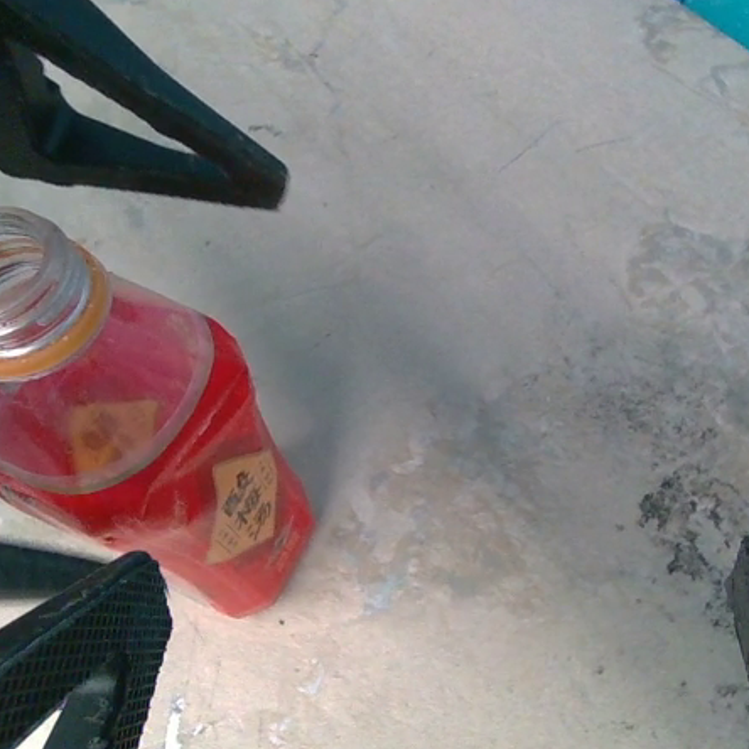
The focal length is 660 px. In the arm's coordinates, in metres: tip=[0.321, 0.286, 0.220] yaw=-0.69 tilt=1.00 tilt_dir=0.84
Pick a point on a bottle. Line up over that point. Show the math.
Bottle: pixel (108, 420)
Going straight down, the gripper lands at: (415, 680)
Gap right in the image ≈ -0.071 m
Gap up in the image ≈ 0.039 m
Image right, in the arm's axes = (cos(yaw), sin(yaw)) = (cos(-0.69), sin(-0.69)) = (0.771, -0.637)
Image up, in the arm's axes = (-sin(yaw), cos(yaw)) = (0.637, 0.771)
Move = gap right × image right + gap up × image up = -0.071 × (0.771, -0.637) + 0.039 × (0.637, 0.771) = (-0.030, 0.075) m
New position = tip + move = (0.321, 0.286) + (-0.030, 0.075) = (0.291, 0.361) m
Distance to move = √((-0.030)² + 0.075²) = 0.081 m
Already lined up (within 0.02 m)? 0.081 ≥ 0.02, so no
